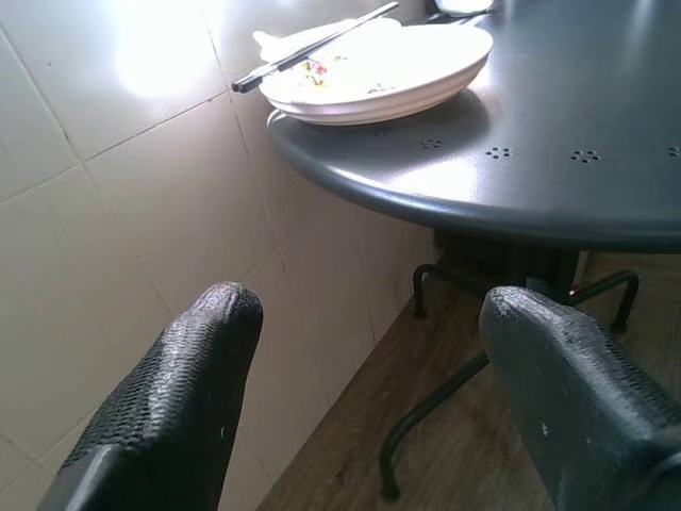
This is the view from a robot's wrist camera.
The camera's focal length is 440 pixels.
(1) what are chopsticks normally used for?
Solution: picking up and eating food
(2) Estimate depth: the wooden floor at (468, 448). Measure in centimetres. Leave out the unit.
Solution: 82.0
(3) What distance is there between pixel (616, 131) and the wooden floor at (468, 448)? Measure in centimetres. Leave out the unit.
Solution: 69.2
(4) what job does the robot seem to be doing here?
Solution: probably clearing a used dish
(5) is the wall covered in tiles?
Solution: yes, the wall has light-coloured tiles.
